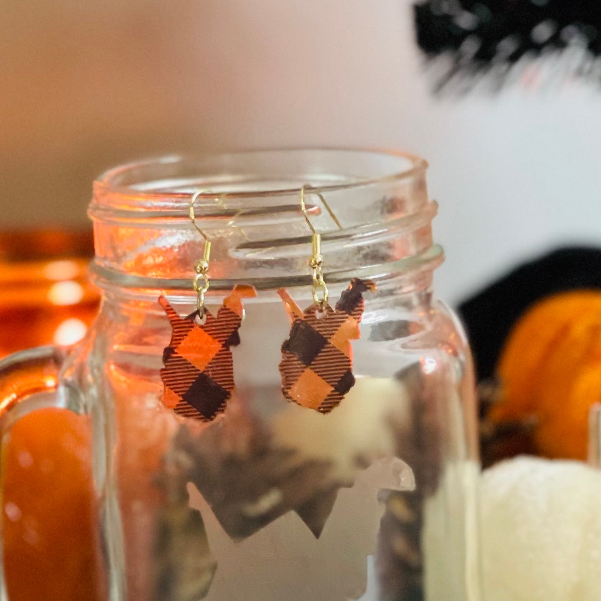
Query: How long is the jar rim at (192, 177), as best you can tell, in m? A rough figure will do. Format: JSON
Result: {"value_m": 0.07}
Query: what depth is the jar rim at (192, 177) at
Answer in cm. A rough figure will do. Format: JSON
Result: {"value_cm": 29}
